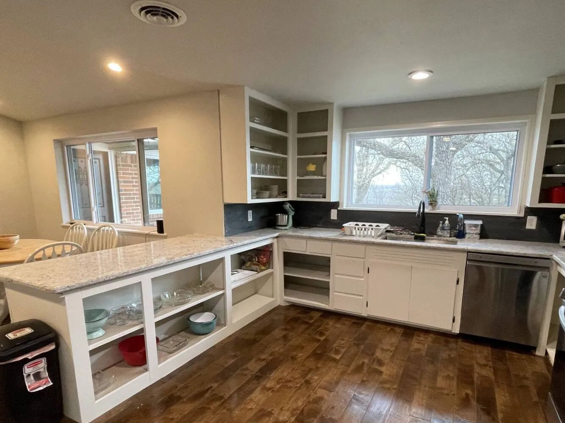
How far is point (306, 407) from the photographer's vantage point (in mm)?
1840

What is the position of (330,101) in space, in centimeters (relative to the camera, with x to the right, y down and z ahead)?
(52, -112, 350)

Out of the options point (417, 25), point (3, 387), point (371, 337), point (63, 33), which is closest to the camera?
point (3, 387)

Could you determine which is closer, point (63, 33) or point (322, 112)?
point (63, 33)

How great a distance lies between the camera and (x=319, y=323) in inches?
120

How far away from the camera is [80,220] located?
462 centimetres

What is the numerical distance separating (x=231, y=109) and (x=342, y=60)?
1153mm

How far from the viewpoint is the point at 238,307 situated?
326 cm

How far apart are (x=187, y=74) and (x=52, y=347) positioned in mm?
2199

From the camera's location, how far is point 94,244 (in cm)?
374

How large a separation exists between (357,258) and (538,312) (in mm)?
1512

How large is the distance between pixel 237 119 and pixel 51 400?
249cm

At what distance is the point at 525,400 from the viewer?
5.98 feet

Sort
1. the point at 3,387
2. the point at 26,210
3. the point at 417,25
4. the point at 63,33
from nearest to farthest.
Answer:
the point at 3,387 → the point at 417,25 → the point at 63,33 → the point at 26,210

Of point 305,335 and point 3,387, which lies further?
point 305,335

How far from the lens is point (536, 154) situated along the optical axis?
2.64m

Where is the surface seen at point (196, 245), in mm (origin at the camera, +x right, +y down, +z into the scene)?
(-723, 313, 2737)

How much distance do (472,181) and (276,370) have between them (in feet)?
8.69

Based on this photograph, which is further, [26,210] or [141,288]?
[26,210]

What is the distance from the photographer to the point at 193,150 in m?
3.35

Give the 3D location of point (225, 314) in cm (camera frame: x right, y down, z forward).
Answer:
(-51, 95, 279)

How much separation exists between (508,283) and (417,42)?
194 cm

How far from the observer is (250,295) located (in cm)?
357
